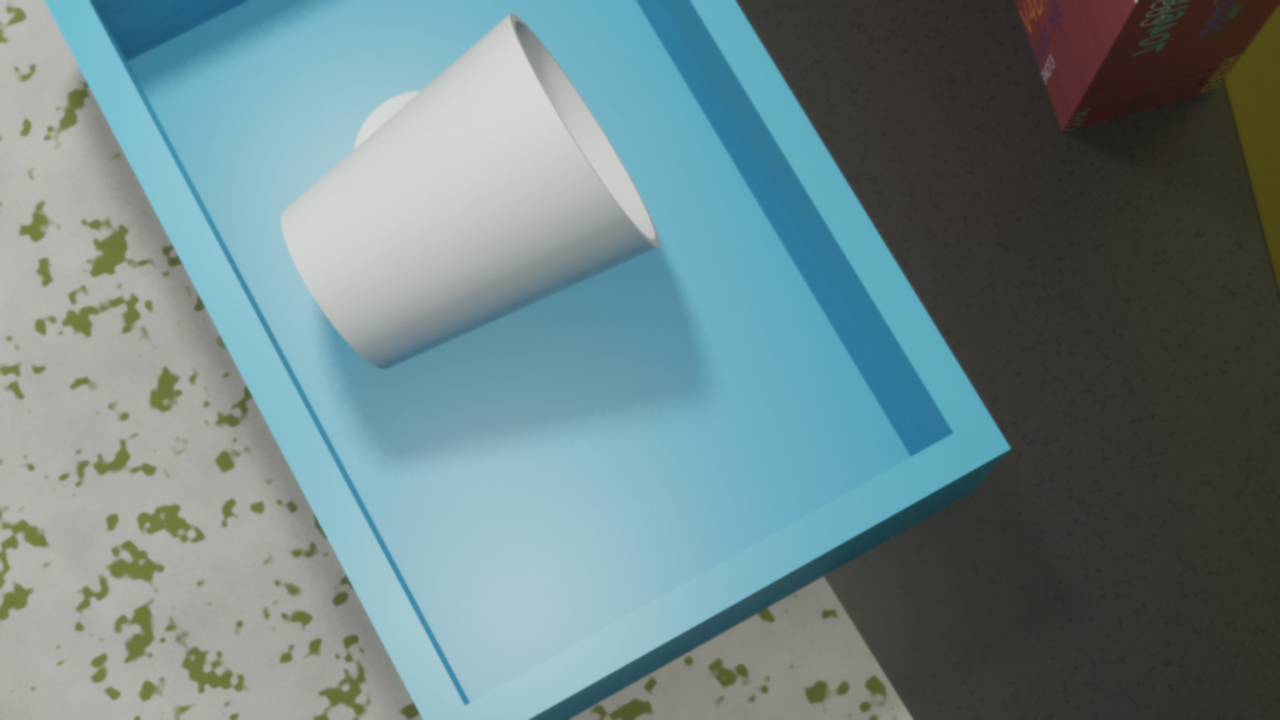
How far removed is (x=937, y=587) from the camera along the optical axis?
0.717 m

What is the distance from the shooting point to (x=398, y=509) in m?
0.719

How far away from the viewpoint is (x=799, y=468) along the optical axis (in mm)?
723

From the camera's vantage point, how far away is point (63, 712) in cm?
70.5

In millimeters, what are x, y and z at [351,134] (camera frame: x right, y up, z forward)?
(-105, 82, 753)

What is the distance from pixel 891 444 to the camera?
72.5 centimetres

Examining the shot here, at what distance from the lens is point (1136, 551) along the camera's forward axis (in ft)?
2.363

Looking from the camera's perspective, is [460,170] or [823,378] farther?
[823,378]

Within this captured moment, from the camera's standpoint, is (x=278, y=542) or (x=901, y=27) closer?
(x=278, y=542)

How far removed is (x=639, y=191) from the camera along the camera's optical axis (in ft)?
2.454

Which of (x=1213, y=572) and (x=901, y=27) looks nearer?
(x=1213, y=572)

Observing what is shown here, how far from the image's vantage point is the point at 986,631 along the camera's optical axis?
0.713 m

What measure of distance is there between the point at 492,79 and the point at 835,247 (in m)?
0.124

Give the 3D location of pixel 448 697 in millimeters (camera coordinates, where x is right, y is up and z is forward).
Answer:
(-58, -103, 632)

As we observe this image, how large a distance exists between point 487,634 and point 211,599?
0.315 ft

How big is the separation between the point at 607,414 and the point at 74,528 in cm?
18.9

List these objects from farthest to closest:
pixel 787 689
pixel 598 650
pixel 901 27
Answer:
pixel 901 27, pixel 787 689, pixel 598 650

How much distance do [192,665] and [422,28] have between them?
0.799 feet

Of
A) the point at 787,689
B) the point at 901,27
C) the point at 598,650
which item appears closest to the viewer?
the point at 598,650

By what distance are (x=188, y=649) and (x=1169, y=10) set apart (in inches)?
15.30

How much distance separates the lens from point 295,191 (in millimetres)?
747

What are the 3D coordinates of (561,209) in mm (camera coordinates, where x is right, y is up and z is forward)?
(-24, 47, 646)

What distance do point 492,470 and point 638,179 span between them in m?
0.118
